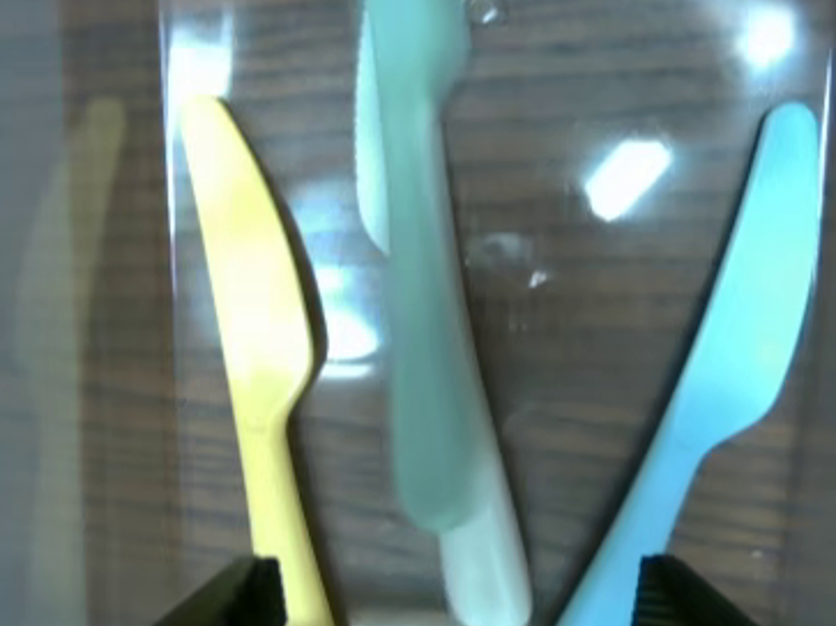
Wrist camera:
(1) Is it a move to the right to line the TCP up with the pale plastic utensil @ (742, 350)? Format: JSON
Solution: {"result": true}
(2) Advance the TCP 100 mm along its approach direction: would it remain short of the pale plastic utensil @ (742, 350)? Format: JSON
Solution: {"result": false}
